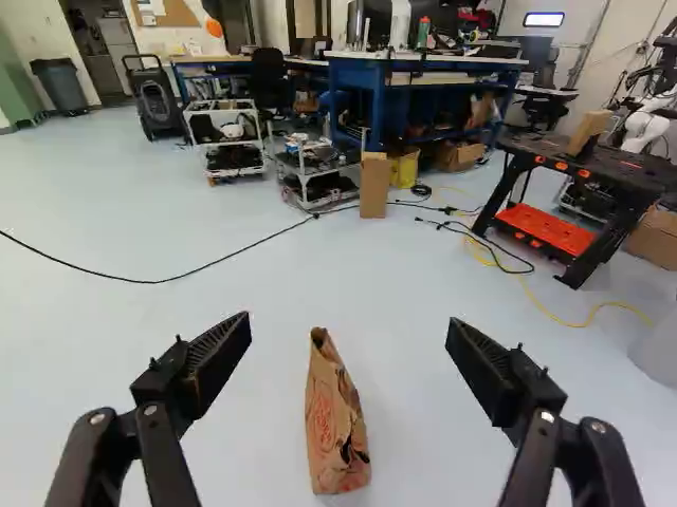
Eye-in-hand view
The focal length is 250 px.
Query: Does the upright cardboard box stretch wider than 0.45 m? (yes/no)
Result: no
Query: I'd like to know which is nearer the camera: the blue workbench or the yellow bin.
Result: the blue workbench
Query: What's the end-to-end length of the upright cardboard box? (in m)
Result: 0.46 m
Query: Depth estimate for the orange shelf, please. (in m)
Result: 1.61 m
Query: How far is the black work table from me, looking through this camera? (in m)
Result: 1.17 m
